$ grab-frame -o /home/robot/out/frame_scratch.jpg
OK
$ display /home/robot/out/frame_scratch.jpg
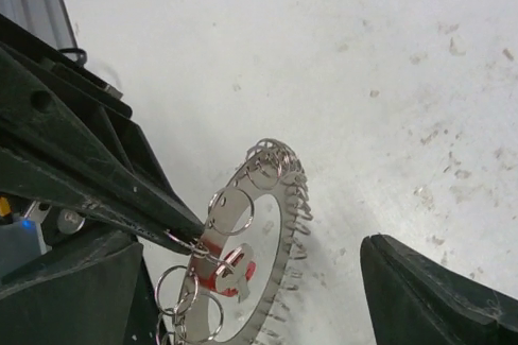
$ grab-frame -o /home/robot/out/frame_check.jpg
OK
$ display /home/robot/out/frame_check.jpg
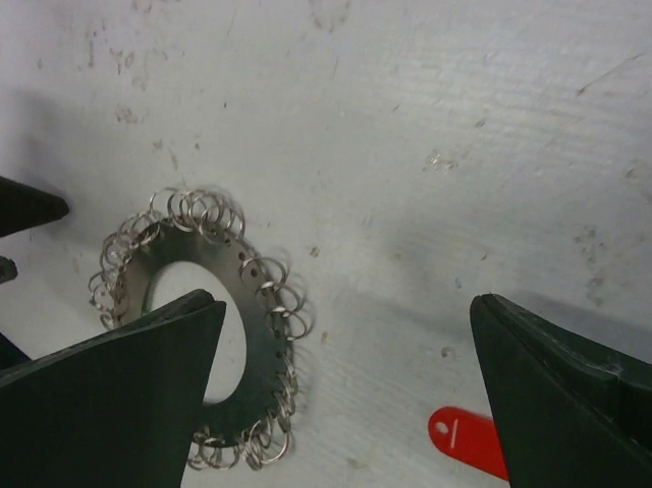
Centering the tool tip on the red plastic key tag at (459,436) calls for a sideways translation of 0.05 meters to the right.
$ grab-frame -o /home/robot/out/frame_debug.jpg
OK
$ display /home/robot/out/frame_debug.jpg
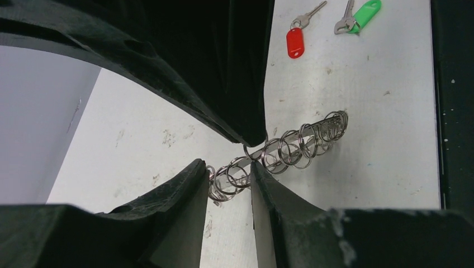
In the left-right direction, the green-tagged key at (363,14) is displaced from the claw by 0.15 meters to the right.
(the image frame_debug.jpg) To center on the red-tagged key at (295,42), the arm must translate right.
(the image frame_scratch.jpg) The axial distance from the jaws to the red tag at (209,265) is 0.02 meters.
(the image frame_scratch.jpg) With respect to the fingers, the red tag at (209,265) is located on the left.
